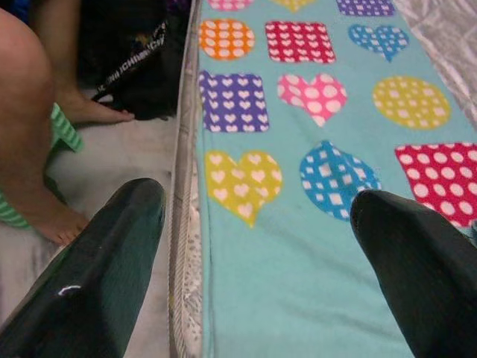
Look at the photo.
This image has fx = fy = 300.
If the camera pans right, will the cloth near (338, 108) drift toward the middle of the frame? Yes.
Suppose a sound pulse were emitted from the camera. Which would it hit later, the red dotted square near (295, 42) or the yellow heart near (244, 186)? The red dotted square.
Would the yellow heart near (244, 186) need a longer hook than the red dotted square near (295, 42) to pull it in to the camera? No.
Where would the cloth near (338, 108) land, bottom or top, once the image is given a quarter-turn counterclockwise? Top.
